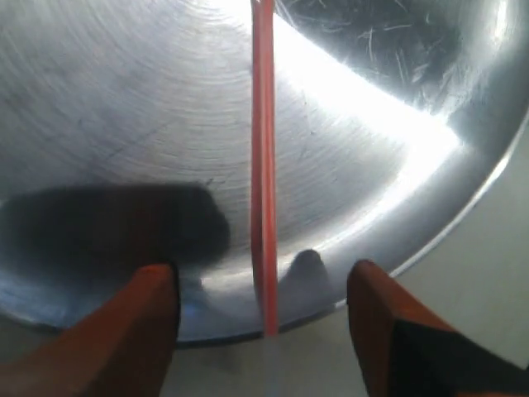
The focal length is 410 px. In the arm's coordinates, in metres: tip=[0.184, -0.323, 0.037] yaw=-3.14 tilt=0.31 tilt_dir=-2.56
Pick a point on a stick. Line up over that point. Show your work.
Stick: pixel (262, 165)
Spot straight below the gripper: (245, 249)
Gap right in the picture ≈ 0.006 m
Gap up in the picture ≈ 0.032 m
Picture right, in the arm's axes = (cos(yaw), sin(yaw)) = (cos(-3.14), sin(-3.14)) = (-1.000, -0.002)
Picture up, in the arm's axes = (-sin(yaw), cos(yaw)) = (0.002, -1.000)
Move = gap right × picture right + gap up × picture up = 0.006 × (-1.000, -0.002) + 0.032 × (0.002, -1.000) = (-0.006, -0.032) m
New position = tip + move = (0.184, -0.323) + (-0.006, -0.032) = (0.178, -0.355) m
Length of the move = √((-0.006)² + (-0.032)²) = 0.033 m
Lined up already (within 0.02 m)? 0.033 ≥ 0.02, so no
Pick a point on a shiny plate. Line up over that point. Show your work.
Shiny plate: pixel (124, 117)
Spot straight below the gripper: (245, 249)
Gap right in the picture ≈ -0.040 m
Gap up in the picture ≈ 0.049 m
Picture right, in the arm's axes = (cos(yaw), sin(yaw)) = (cos(-3.14), sin(-3.14)) = (-1.000, -0.002)
Picture up, in the arm's axes = (-sin(yaw), cos(yaw)) = (0.002, -1.000)
Move = gap right × picture right + gap up × picture up = -0.040 × (-1.000, -0.002) + 0.049 × (0.002, -1.000) = (0.040, -0.049) m
New position = tip + move = (0.184, -0.323) + (0.040, -0.049) = (0.224, -0.372) m
Length of the move = √(0.040² + (-0.049)²) = 0.063 m
Lined up already (within 0.02 m)? 0.063 ≥ 0.02, so no
